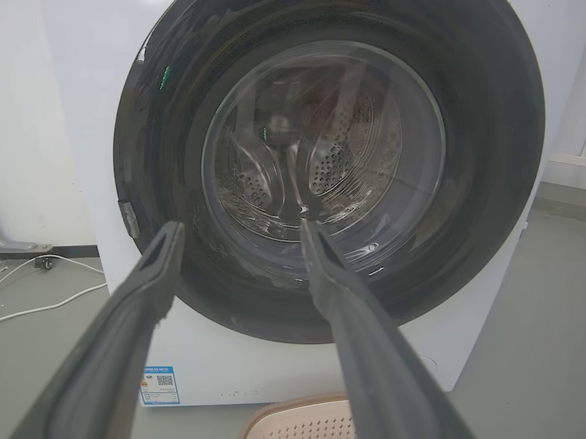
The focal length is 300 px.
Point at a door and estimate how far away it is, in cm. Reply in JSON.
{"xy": [329, 152], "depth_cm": 41.8}
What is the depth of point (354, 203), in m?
0.454
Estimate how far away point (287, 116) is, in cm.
37.8
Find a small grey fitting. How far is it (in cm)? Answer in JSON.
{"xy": [127, 219], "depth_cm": 35.0}
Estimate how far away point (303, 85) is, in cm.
35.4
